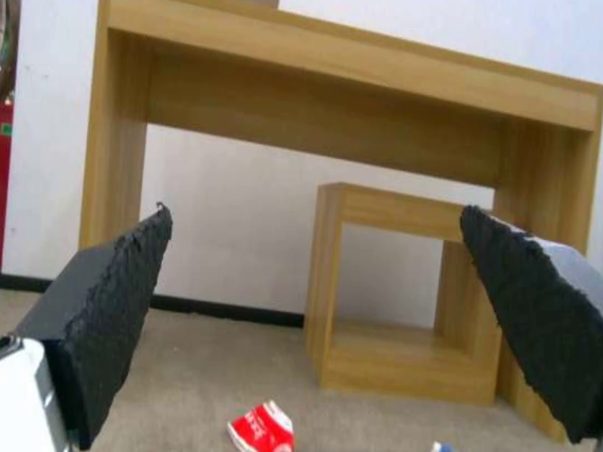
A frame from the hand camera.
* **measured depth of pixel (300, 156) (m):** 1.588
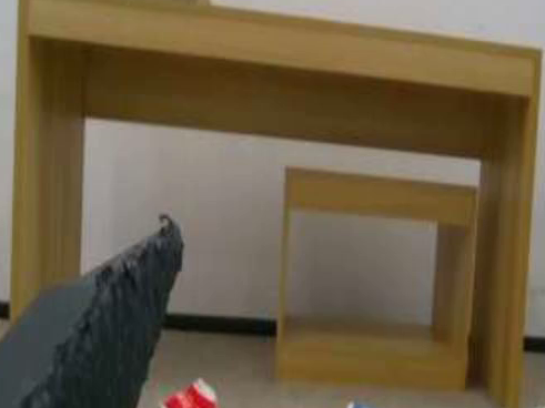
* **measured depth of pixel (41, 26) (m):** 1.481
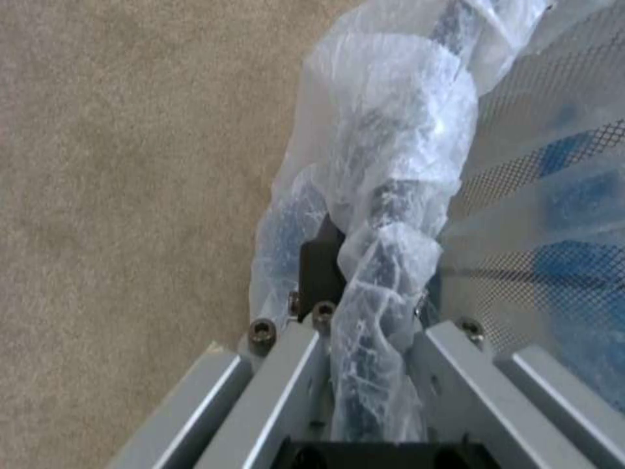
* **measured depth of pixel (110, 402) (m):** 0.321
